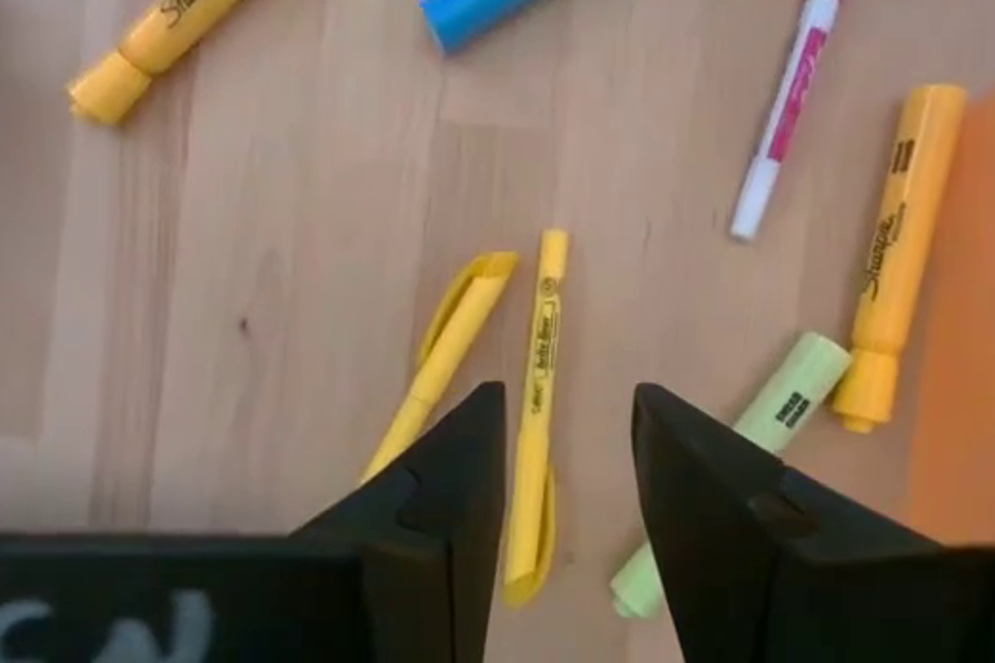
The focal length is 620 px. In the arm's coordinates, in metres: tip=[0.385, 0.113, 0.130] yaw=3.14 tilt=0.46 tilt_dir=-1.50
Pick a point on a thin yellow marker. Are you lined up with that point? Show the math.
Thin yellow marker: pixel (534, 389)
Where the gripper would land: (558, 400)
Offset right in the picture ≈ -0.009 m
Offset up in the picture ≈ 0.004 m
Picture right, in the arm's axes = (cos(yaw), sin(yaw)) = (cos(3.14), sin(3.14)) = (-1.000, 0.002)
Picture up, in the arm's axes = (-sin(yaw), cos(yaw)) = (-0.002, -1.000)
Move = offset right · picture right + offset up · picture up = -0.009 · (-1.000, 0.002) + 0.004 · (-0.002, -1.000) = (0.009, -0.004) m
Target = tip + move = (0.385, 0.113) + (0.009, -0.004) = (0.394, 0.109) m
Distance to move = √(0.009² + (-0.004)²) = 0.010 m
Lined up (within 0.02 m)? 0.010 < 0.02, so yes
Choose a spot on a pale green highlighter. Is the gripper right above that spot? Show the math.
Pale green highlighter: pixel (793, 393)
Where the gripper would land: (558, 400)
Offset right in the picture ≈ 0.080 m
Offset up in the picture ≈ 0.003 m
Picture right, in the arm's axes = (cos(yaw), sin(yaw)) = (cos(3.14), sin(3.14)) = (-1.000, 0.002)
Picture up, in the arm's axes = (-sin(yaw), cos(yaw)) = (-0.002, -1.000)
Move = offset right · picture right + offset up · picture up = 0.080 · (-1.000, 0.002) + 0.003 · (-0.002, -1.000) = (-0.080, -0.003) m
Target = tip + move = (0.385, 0.113) + (-0.080, -0.003) = (0.305, 0.110) m
Distance to move = √((-0.080)² + (-0.003)²) = 0.080 m
Lined up (within 0.02 m)? 0.080 ≥ 0.02, so no
